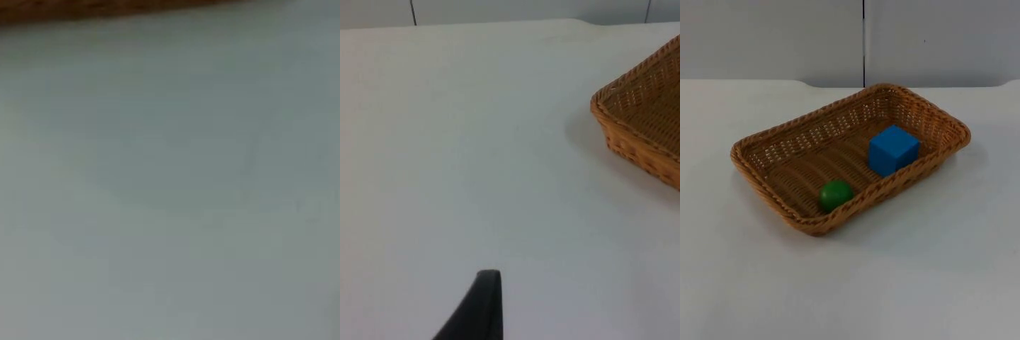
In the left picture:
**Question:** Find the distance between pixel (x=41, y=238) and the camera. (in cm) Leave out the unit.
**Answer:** 46.9

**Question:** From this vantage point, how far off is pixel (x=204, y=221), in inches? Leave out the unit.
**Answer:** 18.8

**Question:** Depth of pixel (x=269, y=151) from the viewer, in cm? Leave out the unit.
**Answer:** 51.1

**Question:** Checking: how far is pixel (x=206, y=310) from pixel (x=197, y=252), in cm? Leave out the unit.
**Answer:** 3.5

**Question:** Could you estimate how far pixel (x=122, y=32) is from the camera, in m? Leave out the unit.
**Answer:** 0.573

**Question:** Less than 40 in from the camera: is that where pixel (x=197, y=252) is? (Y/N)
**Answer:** Y

